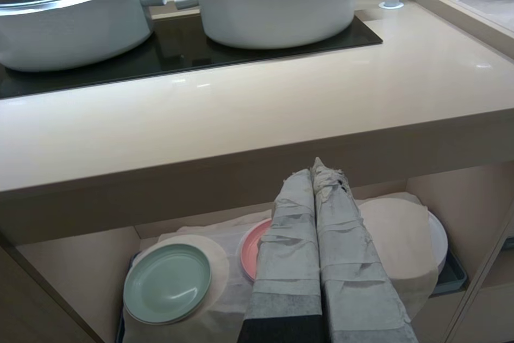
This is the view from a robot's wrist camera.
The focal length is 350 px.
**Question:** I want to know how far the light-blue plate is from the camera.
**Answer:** 77.2 centimeters

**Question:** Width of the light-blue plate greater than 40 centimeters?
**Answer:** No

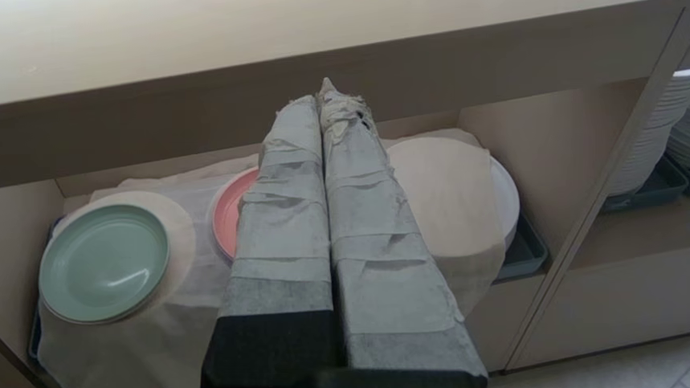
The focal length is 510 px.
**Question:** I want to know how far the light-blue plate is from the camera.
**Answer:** 77.1 centimeters

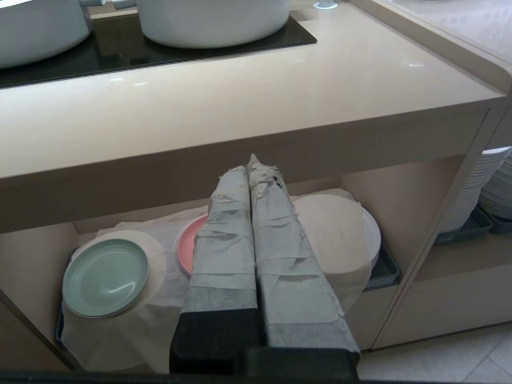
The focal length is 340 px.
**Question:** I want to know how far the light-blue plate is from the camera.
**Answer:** 77.2 centimeters

